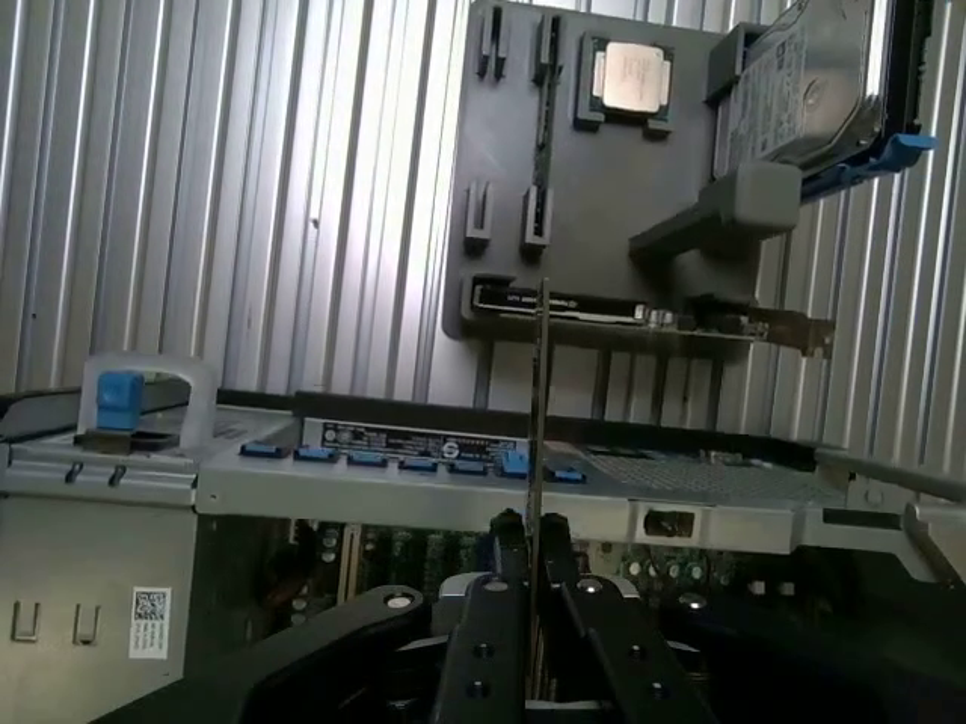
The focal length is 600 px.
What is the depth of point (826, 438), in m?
0.412
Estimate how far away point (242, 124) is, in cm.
36.8
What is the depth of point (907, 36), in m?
0.248
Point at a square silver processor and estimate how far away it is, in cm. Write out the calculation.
Position in the image: (631, 71)
Edge pixels: (593, 75), (668, 80)
Size in the image = √((668 - 593)² + (80 - 75)²) = 75 px
Actual size ≈ 4.9 cm
Depth = focal length · actual size / size in the image = 600 · 4.9 / 75 = 39.2 cm
